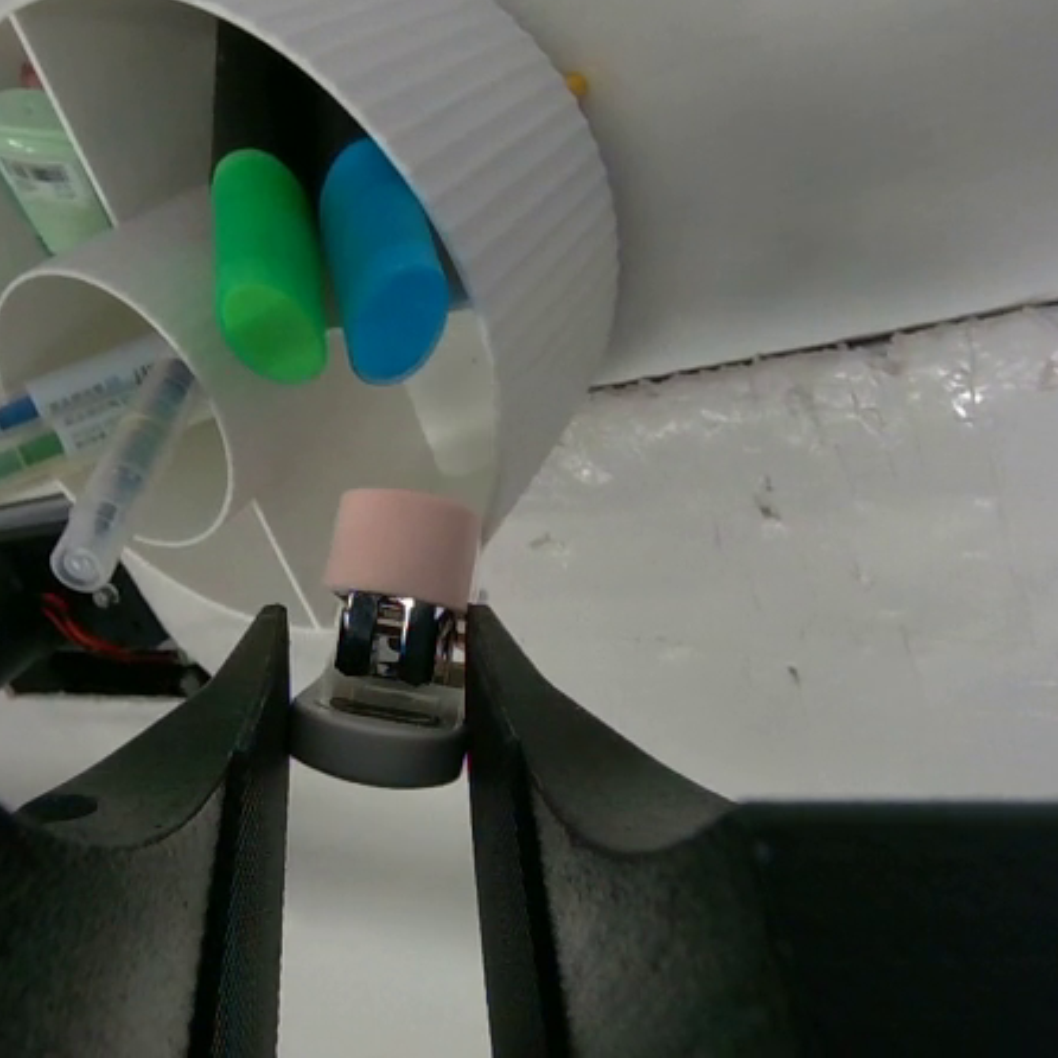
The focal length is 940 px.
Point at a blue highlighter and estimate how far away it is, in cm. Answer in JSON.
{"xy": [390, 281], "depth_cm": 14.7}
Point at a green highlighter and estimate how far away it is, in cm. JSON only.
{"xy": [269, 269], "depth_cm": 14.8}
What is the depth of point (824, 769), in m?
0.294
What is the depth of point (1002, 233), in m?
0.195
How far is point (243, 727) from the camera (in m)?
0.098
